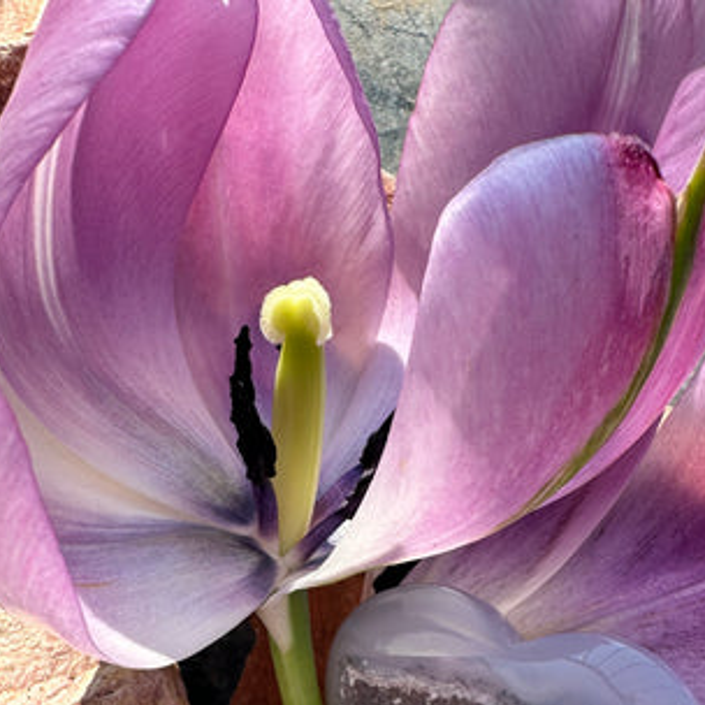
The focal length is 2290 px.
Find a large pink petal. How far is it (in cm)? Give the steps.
Pixel: (515, 342)
Edges: (395, 560), (627, 142)
Span in pixels = sqrt((627 - 395)^2 + (560 - 142)^2) = 478 px
True span: about 4.9 cm
Depth = focal length * true span / span in pixels = 2290 * 4.9 / 478 = 23.5 cm
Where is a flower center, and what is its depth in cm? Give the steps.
Pixel: (298, 400)
Edges: (286, 553), (302, 279)
Span in pixels = sqrt((302 - 286)^2 + (553 - 279)^2) = 274 px
True span: about 3.2 cm
Depth = focal length * true span / span in pixels = 2290 * 3.2 / 274 = 26.7 cm
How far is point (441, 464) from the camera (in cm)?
24.2
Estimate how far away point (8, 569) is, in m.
0.235
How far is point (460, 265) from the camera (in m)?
0.232
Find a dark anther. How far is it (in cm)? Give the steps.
Pixel: (249, 416)
Edges: (237, 332), (260, 485)
Span in pixels = sqrt((260 - 237)^2 + (485 - 332)^2) = 155 px
True span: about 1.9 cm
Depth = focal length * true span / span in pixels = 2290 * 1.9 / 155 = 28.1 cm
